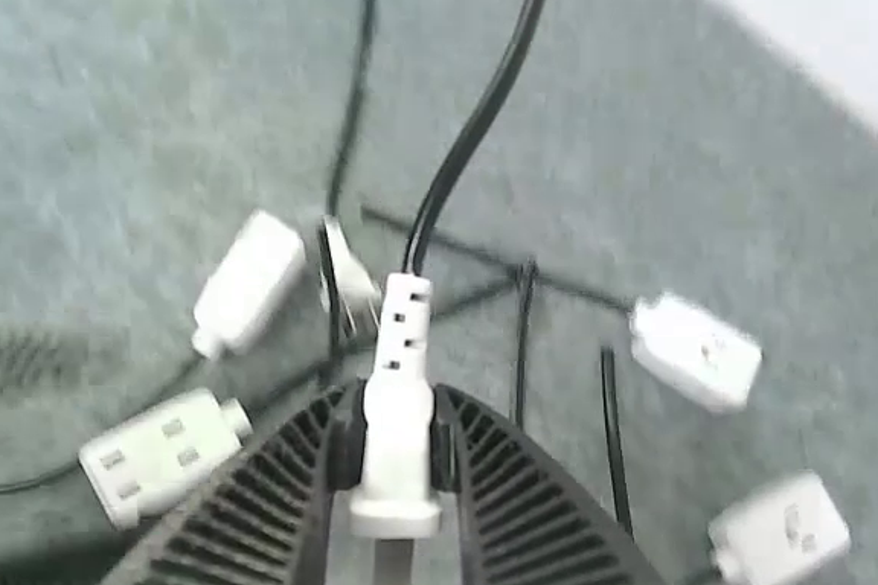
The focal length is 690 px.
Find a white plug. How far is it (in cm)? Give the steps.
Pixel: (685, 348)
Endpoints: (672, 385), (713, 315)
Size in pixels = sqrt((713 - 672)^2 + (385 - 315)^2) = 81 px
Physical size ≈ 3.8 cm
Depth = focal length * physical size / size in pixels = 690 * 3.8 / 81 = 32.4 cm
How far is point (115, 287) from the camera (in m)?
0.284
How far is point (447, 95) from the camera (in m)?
0.348
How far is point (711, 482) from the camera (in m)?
0.304
